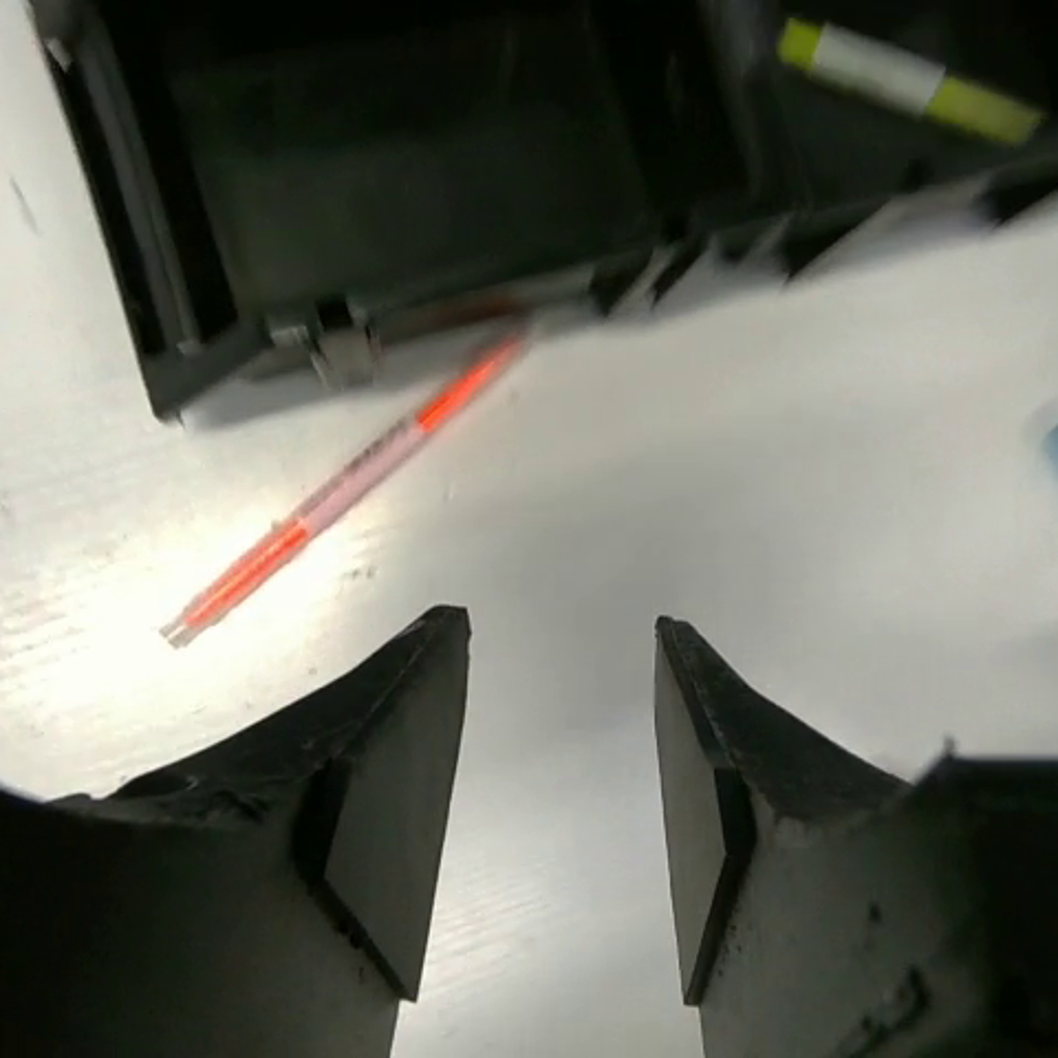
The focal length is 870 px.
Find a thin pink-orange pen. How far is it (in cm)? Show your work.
Position in the image: (329, 505)
Edge pixels: (168, 640), (524, 338)
Size in the image = sqrt((524 - 168)^2 + (640 - 338)^2) = 467 px
Actual size: about 14.9 cm
Distance = focal length * actual size / size in the image = 870 * 14.9 / 467 = 27.8 cm
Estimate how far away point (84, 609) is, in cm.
26.2
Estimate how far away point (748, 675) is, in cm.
30.5
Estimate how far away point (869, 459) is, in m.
0.32
